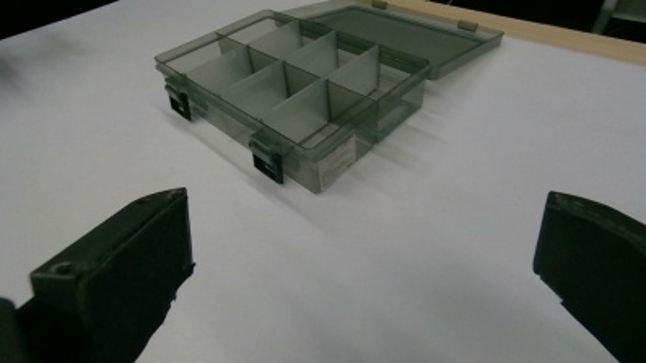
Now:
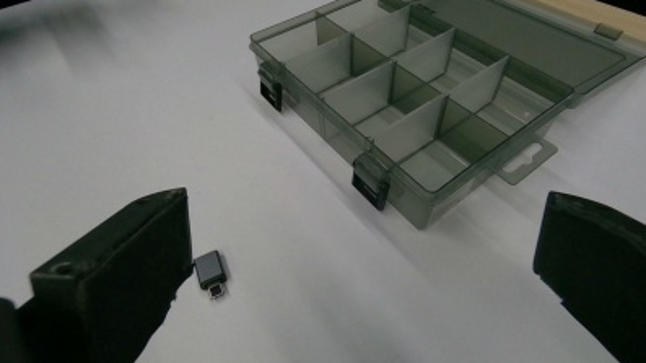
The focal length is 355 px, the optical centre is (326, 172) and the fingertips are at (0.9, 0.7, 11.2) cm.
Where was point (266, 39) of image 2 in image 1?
[172, 60]
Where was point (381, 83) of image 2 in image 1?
[276, 82]
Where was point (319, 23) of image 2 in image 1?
[222, 43]
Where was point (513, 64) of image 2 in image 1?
[384, 51]
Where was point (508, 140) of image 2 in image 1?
[375, 105]
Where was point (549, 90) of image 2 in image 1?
[412, 66]
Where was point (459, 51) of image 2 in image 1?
[345, 51]
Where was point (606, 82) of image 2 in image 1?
[460, 57]
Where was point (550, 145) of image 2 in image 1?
[412, 106]
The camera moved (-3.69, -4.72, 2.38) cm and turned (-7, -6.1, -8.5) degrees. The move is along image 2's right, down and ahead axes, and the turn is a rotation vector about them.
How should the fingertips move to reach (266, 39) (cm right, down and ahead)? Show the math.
Same point in image 1: (172, 60)
Lens distortion: small
With the camera's turn undone = (172, 60) rotated by (7, 6.1, 8.5) degrees = (230, -4)
Shift in y = -4 - 39 = -43 px
Pixels from centre = -4 - 172 = -176 px
Depth = (focal length * move down - pixels from centre * move ahead) / shift = (355 * (-4.72) - (-176) * 2.38) / (-43) = (-1675.6 - (-418.88)) / (-43) = -1256.72 / (-43) = 29.2 cm
Right of the camera = (x - centre x) * depth / focal length = (266 - 326) * 29.2 / 355 = -4.9 cm
Down from the camera = (y - centre y) * depth / focal length = (39 - 172) * 29.2 / 355 = -10.9 cm
Offset = (right, down, depth) - fingertips = (-4.9, -10.9, 29.2) - (0.9, 0.7, 11.2) = (-5.8, -11.6, 18.0) cm
If I closed now, would that point be between the fingertips? no
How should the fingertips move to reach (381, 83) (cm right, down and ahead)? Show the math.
Same point in image 1: (276, 82)
Lens distortion: small
With the camera's turn undone = (276, 82) rotated by (7, 6.1, 8.5) degrees = (330, 31)
Shift in y = 31 - 83 = -52 px
Pixels from centre = 31 - 172 = -141 px
Depth = (focal length * move down - pixels from centre * move ahead) / shift = (355 * (-4.72) - (-141) * 2.38) / (-52) = (-1675.6 - (-335.58)) / (-52) = -1340.02 / (-52) = 25.8 cm
Right of the camera = (x - centre x) * depth / focal length = (381 - 326) * 25.8 / 355 = 4.0 cm
Down from the camera = (y - centre y) * depth / focal length = (83 - 172) * 25.8 / 355 = -6.5 cm
Offset = (right, down, depth) - fingertips = (4.0, -6.5, 25.8) - (0.9, 0.7, 11.2) = (3.1, -7.2, 14.6) cm
If I closed now, would that point be between the fingertips? no
